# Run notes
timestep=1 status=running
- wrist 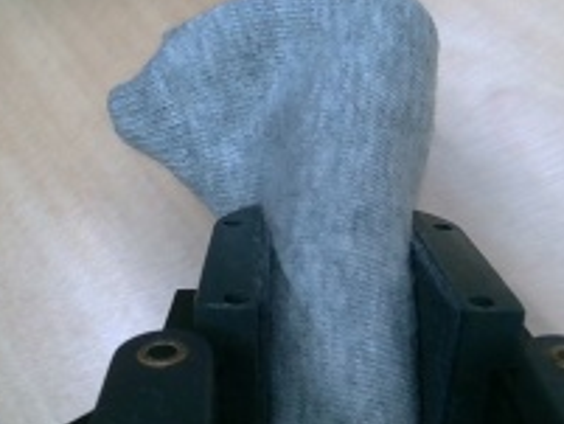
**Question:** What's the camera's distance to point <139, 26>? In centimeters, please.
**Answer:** about 17 centimeters

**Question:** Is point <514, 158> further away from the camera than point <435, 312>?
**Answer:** yes

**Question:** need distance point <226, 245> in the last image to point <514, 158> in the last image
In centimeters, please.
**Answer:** about 8 centimeters

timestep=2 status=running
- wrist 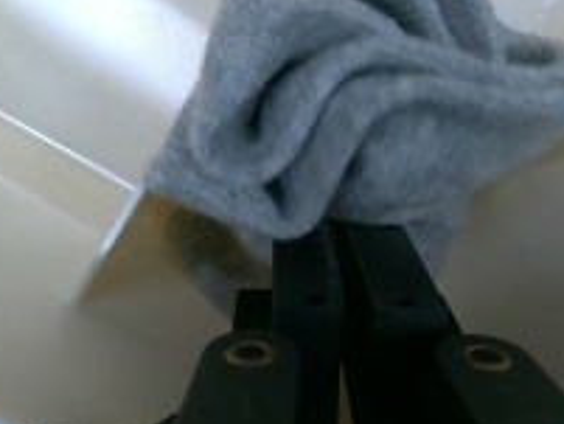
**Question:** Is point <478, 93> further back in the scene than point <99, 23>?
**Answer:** no

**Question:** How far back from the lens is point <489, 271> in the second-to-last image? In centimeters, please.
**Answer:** about 8 centimeters

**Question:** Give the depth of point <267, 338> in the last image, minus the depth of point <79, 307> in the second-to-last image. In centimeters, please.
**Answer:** -7 centimeters

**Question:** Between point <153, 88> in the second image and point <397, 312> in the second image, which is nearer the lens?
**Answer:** point <397, 312> in the second image

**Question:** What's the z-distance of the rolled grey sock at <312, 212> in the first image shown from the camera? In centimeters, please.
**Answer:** about 9 centimeters

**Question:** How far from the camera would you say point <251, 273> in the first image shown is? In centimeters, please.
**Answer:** about 8 centimeters

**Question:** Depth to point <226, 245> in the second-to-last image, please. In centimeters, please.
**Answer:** about 9 centimeters

